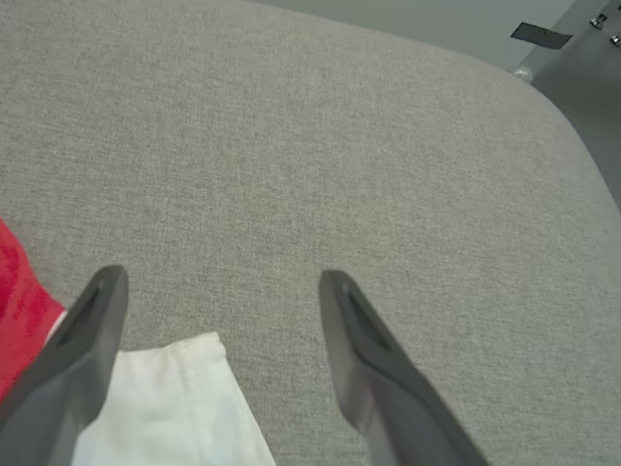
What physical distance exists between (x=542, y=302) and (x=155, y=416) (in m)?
0.200

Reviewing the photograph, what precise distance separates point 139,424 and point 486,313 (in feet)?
0.547

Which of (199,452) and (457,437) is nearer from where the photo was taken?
(457,437)

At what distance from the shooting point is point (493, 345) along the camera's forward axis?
238 mm

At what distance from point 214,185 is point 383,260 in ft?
0.280

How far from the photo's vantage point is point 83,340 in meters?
0.080

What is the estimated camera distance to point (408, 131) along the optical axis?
0.299m

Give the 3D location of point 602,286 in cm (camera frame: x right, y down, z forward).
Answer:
(15.5, 2.9, 29.7)

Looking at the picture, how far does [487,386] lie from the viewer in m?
0.225

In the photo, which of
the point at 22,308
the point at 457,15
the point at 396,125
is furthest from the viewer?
the point at 457,15

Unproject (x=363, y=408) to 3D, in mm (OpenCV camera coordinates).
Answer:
(8, 29, 84)

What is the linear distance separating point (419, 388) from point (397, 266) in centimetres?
15.9

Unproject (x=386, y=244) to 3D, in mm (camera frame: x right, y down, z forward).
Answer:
(35, 6, 243)

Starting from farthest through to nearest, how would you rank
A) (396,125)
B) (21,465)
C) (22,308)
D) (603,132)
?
1. (603,132)
2. (396,125)
3. (22,308)
4. (21,465)

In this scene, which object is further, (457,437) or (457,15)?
(457,15)

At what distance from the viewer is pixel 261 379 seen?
18.1 cm

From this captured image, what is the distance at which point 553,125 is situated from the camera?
15.06 inches

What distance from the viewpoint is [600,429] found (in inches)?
9.48

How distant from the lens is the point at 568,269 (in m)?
0.291

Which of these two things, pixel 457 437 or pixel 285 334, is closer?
pixel 457 437

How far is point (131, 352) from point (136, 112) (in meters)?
0.120

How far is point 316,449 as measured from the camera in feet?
0.580

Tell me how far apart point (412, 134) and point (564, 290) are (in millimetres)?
113
